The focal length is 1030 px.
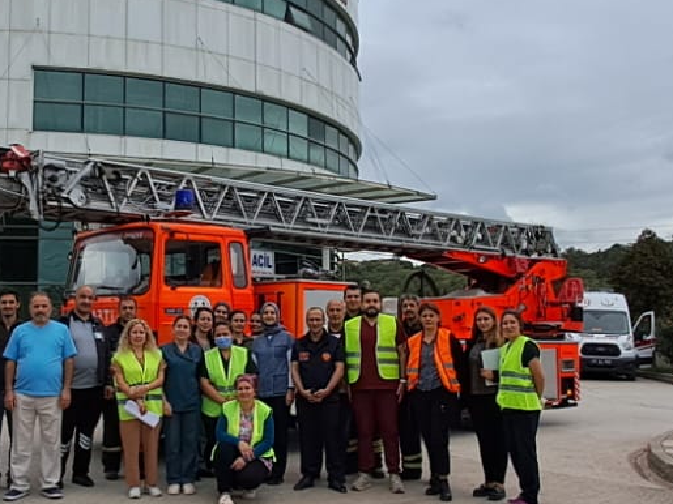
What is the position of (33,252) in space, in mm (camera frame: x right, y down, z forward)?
(-7094, 12, 23515)

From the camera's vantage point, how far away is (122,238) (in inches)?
455

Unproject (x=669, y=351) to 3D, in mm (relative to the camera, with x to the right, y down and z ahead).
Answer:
(9275, 2788, 29456)

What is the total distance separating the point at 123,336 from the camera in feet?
30.2

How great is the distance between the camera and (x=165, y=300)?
11042 millimetres

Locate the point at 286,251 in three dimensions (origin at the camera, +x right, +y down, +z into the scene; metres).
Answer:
(-0.77, -0.01, 15.28)

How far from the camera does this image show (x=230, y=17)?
25898 mm

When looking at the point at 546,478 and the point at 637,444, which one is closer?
the point at 546,478

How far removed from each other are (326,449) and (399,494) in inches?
35.2

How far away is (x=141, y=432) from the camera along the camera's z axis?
9.14 m

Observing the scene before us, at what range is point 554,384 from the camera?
546 inches

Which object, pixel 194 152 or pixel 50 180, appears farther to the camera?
pixel 194 152

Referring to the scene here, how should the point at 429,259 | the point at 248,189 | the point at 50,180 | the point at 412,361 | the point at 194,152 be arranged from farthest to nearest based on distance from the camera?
the point at 194,152
the point at 429,259
the point at 248,189
the point at 50,180
the point at 412,361

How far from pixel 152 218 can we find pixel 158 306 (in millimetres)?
1916

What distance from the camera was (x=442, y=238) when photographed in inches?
692

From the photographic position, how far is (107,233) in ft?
38.8

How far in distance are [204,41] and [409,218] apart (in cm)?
1071

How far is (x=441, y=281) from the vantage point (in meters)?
20.7

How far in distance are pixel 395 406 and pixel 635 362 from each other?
63.8 ft

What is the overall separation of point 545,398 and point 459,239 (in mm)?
4679

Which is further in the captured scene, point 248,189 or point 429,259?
point 429,259

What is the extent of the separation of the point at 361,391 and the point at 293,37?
19.5 meters

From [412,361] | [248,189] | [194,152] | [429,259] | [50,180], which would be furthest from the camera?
[194,152]
